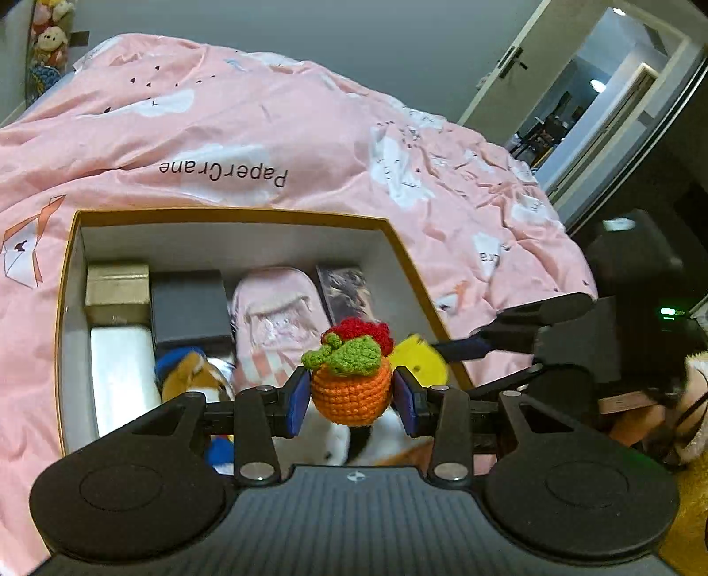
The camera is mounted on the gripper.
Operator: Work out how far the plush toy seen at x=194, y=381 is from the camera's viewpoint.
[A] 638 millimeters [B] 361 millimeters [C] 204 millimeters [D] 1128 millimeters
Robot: [C]
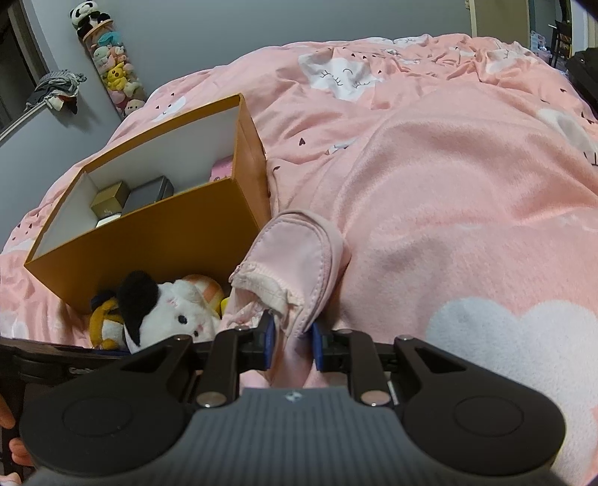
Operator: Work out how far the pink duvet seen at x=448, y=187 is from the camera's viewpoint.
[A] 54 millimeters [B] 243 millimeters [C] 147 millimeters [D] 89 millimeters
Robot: [C]
